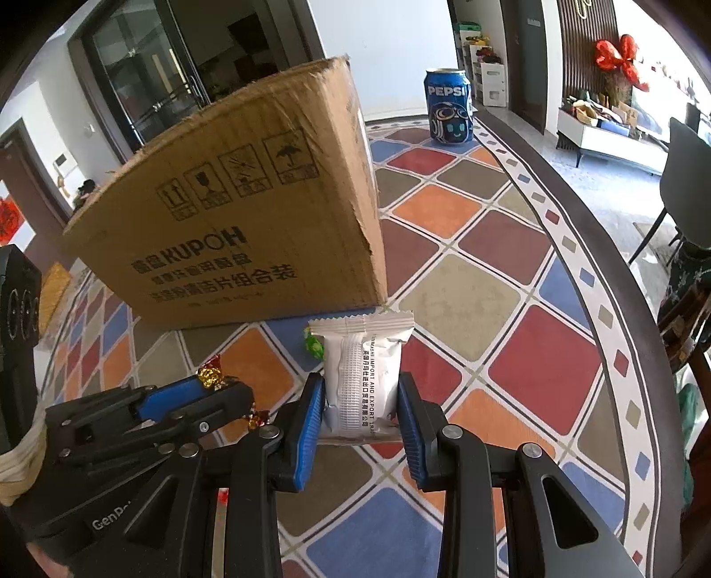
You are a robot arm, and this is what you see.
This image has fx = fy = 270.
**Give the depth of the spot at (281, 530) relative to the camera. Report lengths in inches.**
4.6 inches

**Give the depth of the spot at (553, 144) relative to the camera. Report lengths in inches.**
64.5 inches

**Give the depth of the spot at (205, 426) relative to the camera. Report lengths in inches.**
3.9 inches

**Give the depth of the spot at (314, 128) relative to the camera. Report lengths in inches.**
3.3 inches

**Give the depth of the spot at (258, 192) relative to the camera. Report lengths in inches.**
4.2 inches

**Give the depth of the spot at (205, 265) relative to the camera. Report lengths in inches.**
5.8 inches

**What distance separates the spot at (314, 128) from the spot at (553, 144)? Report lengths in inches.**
105.5 inches

